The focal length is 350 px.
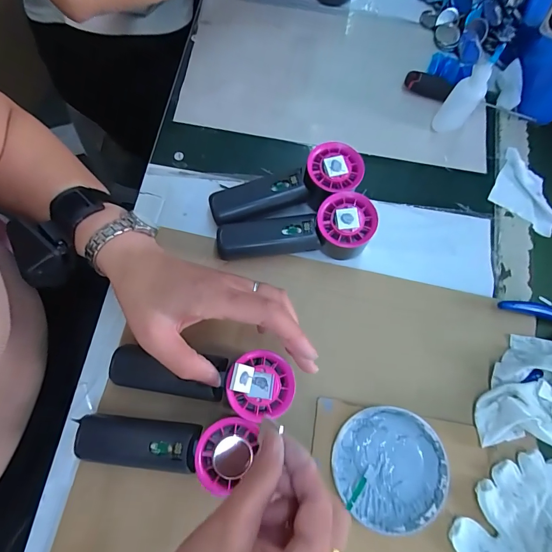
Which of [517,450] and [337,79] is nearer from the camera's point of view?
[517,450]

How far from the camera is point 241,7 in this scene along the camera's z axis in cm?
47.5

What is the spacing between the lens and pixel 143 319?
0.856 ft

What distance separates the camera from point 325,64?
446 mm

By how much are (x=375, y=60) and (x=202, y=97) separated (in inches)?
8.95

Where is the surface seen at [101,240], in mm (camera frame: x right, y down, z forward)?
(-140, -28, 284)

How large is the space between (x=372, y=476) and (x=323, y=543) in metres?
0.155

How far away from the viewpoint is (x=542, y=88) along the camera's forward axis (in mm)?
431

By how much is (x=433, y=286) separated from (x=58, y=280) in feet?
1.183

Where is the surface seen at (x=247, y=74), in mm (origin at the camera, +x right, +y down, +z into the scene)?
(-36, -251, 443)

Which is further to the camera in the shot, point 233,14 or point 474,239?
point 233,14

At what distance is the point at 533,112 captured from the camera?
17.49 inches

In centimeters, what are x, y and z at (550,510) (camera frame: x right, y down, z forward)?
(24.9, 21.3, 32.2)

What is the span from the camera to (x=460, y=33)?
46.7 cm

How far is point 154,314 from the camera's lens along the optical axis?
0.260 m

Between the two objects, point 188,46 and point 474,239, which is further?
point 188,46

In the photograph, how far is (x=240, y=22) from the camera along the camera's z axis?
46.6cm

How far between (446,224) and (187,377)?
1.065 feet

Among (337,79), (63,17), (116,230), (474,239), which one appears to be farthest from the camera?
(63,17)

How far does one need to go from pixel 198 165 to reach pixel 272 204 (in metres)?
0.109

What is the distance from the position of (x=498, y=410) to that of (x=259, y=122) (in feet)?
1.306

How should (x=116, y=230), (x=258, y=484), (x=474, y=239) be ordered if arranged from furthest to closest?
1. (x=474, y=239)
2. (x=116, y=230)
3. (x=258, y=484)

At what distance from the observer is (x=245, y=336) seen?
1.160ft
